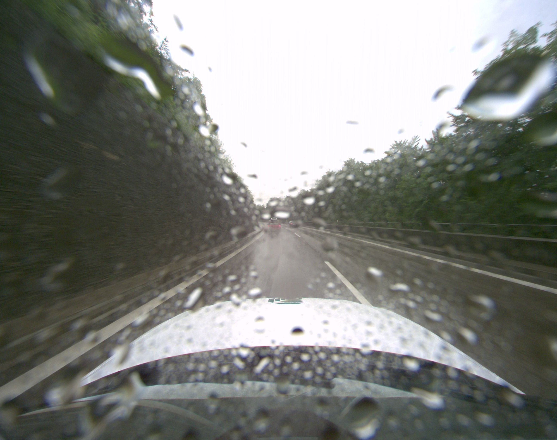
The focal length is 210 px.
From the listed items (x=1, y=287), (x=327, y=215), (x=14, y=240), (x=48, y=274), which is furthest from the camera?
(x=327, y=215)

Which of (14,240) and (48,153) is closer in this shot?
(14,240)

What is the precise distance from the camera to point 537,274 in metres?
5.27

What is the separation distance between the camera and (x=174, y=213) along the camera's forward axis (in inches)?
322

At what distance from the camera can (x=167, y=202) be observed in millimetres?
8010

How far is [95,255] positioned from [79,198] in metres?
1.27

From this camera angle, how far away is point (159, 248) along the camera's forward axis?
6.73 m

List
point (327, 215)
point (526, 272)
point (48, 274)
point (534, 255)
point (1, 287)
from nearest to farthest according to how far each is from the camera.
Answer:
point (1, 287) → point (48, 274) → point (526, 272) → point (534, 255) → point (327, 215)

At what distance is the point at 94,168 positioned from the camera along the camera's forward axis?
17.1 feet

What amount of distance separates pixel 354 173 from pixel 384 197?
2185 cm

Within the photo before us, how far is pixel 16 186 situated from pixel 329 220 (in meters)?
44.3

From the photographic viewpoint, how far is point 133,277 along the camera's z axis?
5.36 m

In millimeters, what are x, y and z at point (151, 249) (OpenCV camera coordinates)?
(-3957, 911, 6309)

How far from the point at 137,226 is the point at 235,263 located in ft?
10.9

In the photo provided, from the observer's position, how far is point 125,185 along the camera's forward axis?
236 inches

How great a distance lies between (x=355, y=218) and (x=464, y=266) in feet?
102

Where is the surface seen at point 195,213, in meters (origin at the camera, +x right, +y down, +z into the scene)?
(-4.23, -0.27, 10.13)

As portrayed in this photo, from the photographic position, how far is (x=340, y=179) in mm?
50971

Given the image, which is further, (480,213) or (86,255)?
(480,213)

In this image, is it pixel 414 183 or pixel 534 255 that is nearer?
pixel 534 255

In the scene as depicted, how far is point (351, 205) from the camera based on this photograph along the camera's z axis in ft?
157

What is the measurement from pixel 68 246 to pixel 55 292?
35.6 inches

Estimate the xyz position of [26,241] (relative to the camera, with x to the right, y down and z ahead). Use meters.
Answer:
(-4.27, 0.38, 3.48)
